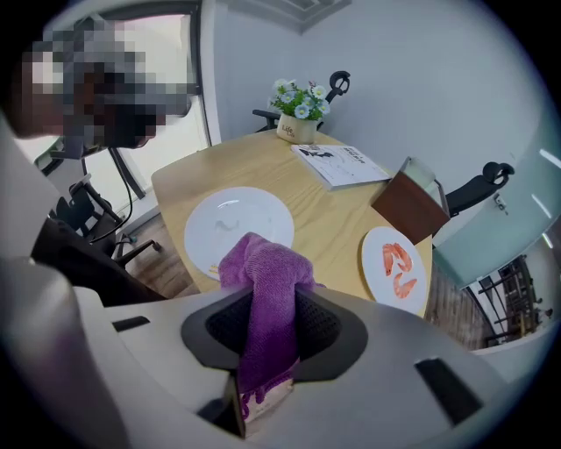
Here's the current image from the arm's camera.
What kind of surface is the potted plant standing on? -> A light wood-coloured tabletop.
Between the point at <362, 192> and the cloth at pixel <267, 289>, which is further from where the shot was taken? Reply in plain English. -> That's the point at <362, 192>.
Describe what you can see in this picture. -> A gripper holds a purple cloth near a table in a bright room. On the table are two white plates, one with orange-pink pieces on it, along with a pot of pale flowers, a book or magazine and a brown box-like object. Black office chairs stand around the table.
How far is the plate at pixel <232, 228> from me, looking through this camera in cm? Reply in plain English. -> 18.5 cm from the camera.
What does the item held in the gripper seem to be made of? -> It seems to be made of soft, fluffy fabric.
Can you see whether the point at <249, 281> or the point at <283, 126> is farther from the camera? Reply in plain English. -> the point at <283, 126>
